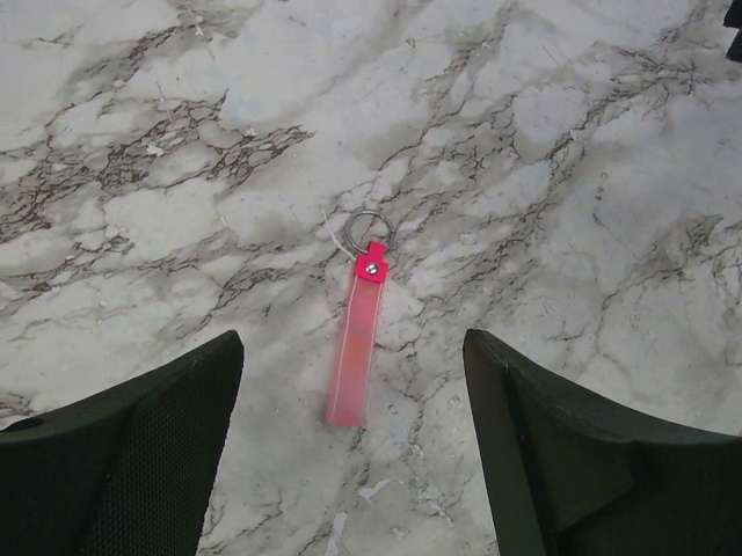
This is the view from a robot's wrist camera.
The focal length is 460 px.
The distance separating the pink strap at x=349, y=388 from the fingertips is 9.0 cm.
